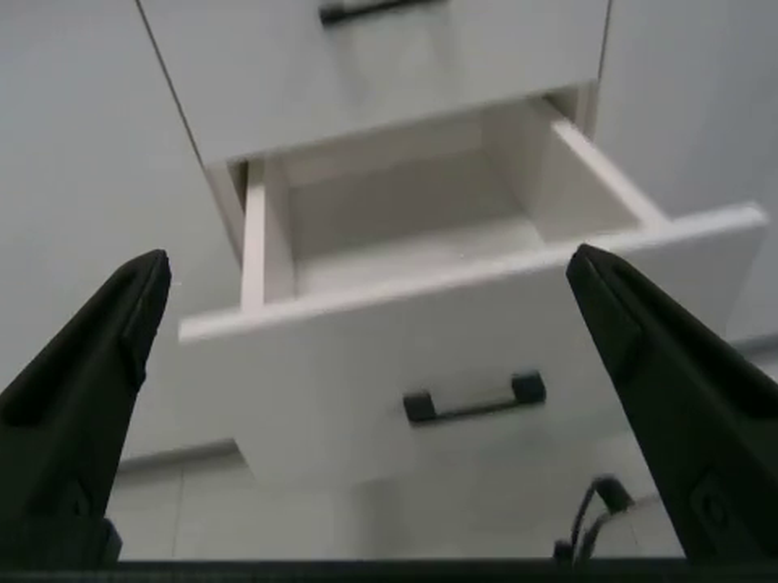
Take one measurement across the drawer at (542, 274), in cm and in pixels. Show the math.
Real size ~ 33.1 cm
Edges: (186, 352), (763, 227)
Size in the image = sqrt((763 - 186)**2 + (352 - 227)**2) = 590 px
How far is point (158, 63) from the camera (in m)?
0.431
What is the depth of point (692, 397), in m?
0.085
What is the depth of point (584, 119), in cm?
50.3
